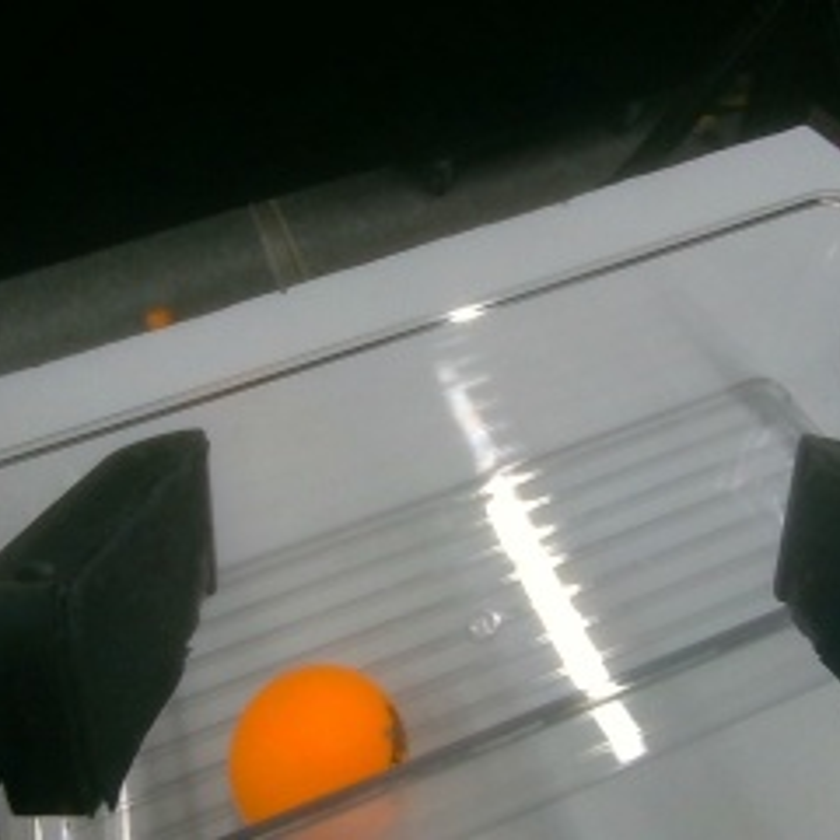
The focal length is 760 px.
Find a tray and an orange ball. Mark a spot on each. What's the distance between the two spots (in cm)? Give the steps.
Tray: at (502, 474), depth: about 23.9 cm
Orange ball: at (320, 736), depth: about 15.6 cm
Offset across the image: about 6.6 cm
Depth offset = 23.9 - 15.6 = 8.3 cm
Total distance = sqrt(offset across the image^2 + depth offset^2) = sqrt(6.6^2 + 8.3^2) = 10.6 cm
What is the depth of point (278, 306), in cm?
30.3
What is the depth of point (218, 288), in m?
1.32
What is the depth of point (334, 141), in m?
1.16
